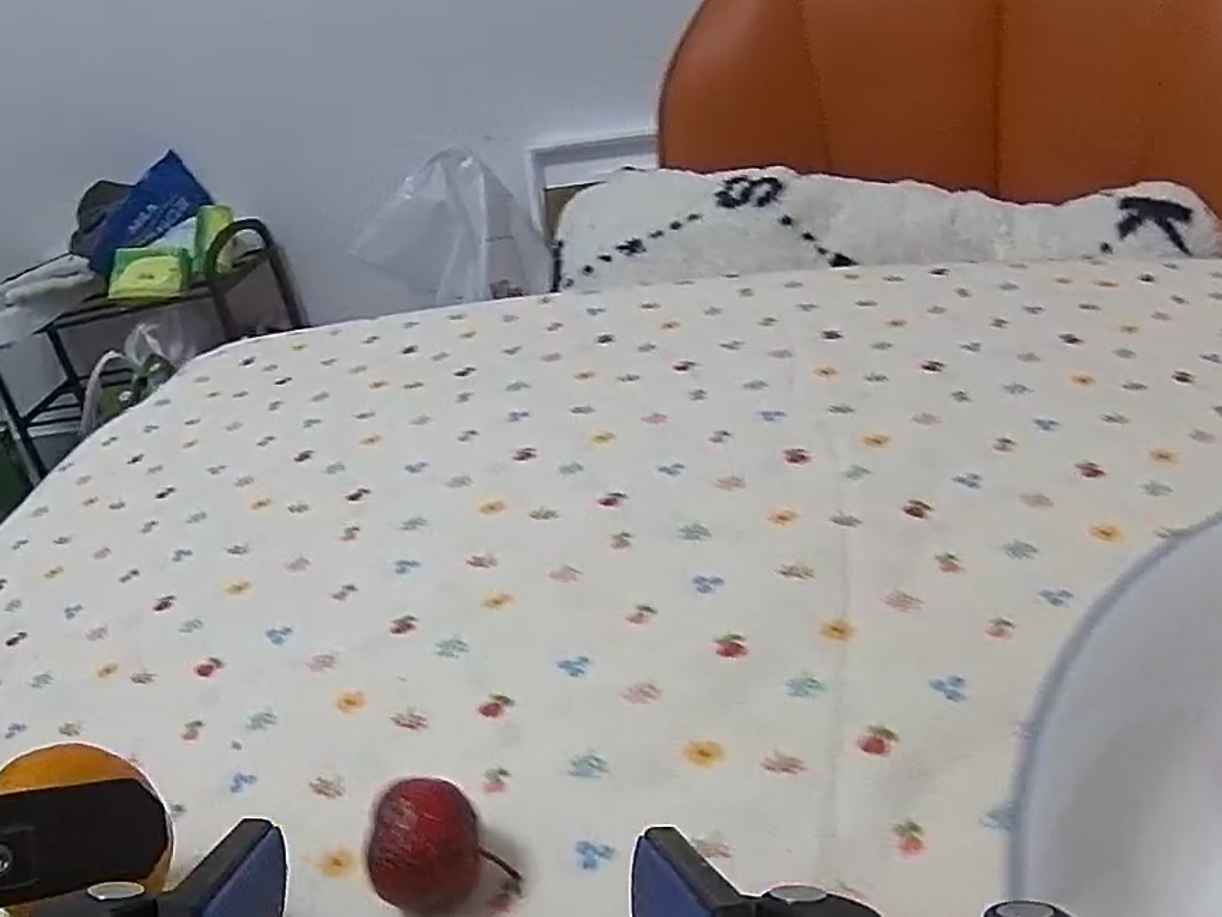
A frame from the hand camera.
* **the white plate at (1167, 621) to the small red fruit at (424, 845) straight line:** 148 mm
* **the small red fruit at (424, 845) observed depth:** 195 mm
* **camera depth of the white plate at (1167, 621):** 164 mm
* **estimated width of the small red fruit at (424, 845):** 21 mm
